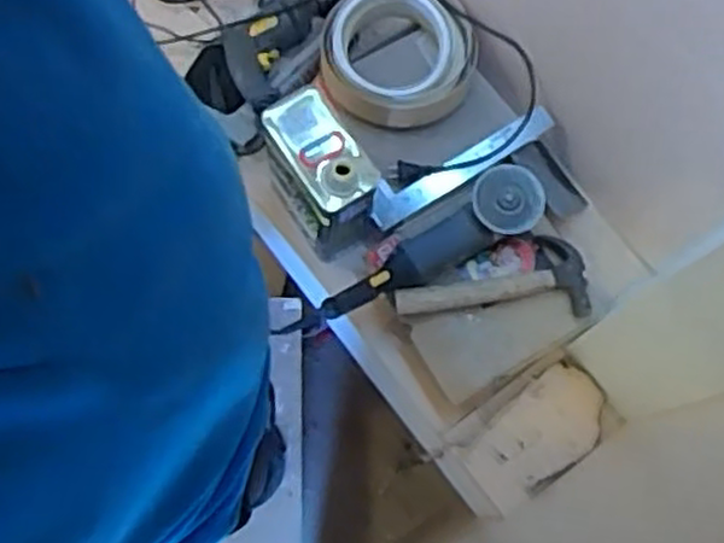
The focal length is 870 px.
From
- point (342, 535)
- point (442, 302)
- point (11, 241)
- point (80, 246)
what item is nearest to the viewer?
point (11, 241)

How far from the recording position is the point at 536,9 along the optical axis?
1.18 m

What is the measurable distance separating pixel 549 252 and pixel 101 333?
1018 mm

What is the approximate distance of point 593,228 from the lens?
137.3cm

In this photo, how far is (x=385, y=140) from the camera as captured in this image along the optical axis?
128.6cm

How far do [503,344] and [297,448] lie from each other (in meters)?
0.45

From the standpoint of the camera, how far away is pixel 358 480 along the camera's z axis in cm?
197.6

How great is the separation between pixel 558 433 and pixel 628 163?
394mm

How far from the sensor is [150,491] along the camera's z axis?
1.285ft

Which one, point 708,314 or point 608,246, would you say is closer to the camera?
point 708,314

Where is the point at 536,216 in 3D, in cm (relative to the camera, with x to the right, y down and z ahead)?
(23.4, -7.3, 117.7)

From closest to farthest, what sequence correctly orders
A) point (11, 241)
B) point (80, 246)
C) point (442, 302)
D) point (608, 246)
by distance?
point (11, 241) → point (80, 246) → point (442, 302) → point (608, 246)

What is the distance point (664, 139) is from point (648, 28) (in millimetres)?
146

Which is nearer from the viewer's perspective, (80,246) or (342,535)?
(80,246)

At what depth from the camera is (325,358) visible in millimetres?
2048

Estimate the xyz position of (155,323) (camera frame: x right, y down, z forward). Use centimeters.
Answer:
(-8.4, 2.1, 34.9)

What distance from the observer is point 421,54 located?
1342 mm

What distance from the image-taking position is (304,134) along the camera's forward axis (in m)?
1.11

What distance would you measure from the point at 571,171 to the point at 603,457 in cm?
41.8

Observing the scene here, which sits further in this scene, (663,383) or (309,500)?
(309,500)

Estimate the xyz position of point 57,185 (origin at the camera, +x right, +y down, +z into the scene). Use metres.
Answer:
(-0.097, -0.028, 0.276)

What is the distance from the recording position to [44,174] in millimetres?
268

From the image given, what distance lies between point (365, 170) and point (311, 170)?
6.9cm
